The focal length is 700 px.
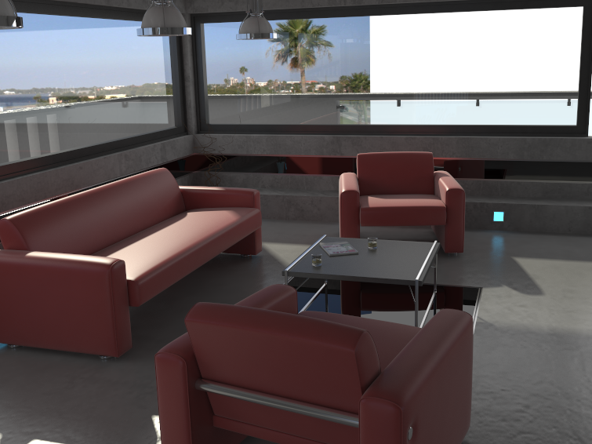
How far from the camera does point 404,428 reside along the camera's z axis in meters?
2.59

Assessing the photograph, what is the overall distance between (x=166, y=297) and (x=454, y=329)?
3116 millimetres

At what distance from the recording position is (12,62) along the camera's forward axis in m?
5.96

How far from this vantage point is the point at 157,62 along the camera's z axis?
8.25m

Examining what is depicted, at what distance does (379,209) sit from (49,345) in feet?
10.4

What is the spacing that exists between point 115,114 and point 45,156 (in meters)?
1.31

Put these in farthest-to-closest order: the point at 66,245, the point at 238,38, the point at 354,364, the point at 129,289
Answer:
the point at 238,38 > the point at 66,245 > the point at 129,289 > the point at 354,364

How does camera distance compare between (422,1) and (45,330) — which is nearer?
(45,330)

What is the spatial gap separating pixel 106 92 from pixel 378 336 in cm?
486

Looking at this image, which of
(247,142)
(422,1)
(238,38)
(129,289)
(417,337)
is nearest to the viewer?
(417,337)

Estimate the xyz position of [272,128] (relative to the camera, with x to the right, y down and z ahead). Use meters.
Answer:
(-0.29, -1.17, 8.67)

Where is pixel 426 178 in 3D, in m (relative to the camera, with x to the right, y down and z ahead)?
(1.36, -0.45, 7.22)

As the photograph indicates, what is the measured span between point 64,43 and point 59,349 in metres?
3.26

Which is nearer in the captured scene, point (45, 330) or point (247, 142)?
point (45, 330)

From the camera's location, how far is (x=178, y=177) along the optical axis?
28.1 ft

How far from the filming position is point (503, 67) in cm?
770

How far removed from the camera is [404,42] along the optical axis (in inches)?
314

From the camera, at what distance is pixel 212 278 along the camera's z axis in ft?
20.4

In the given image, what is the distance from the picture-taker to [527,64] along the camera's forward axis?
7617mm

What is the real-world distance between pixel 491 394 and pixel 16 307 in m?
3.08

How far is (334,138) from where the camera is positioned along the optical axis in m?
8.31

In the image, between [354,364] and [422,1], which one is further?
[422,1]

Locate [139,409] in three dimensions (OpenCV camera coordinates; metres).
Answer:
(-0.88, 1.05, 3.93)
